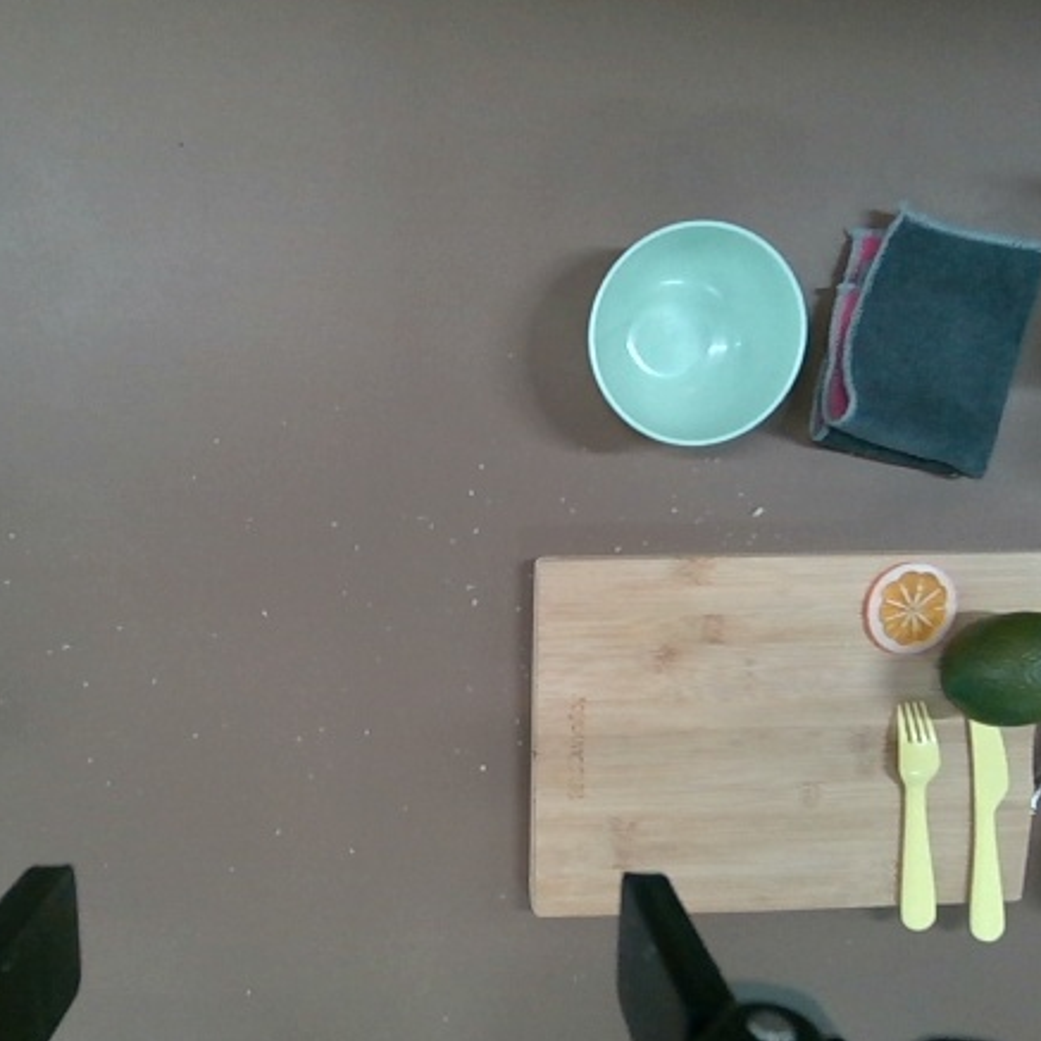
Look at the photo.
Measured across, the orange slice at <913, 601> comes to 5.7 cm.
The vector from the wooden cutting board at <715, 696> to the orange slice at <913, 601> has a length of 13.5 cm.
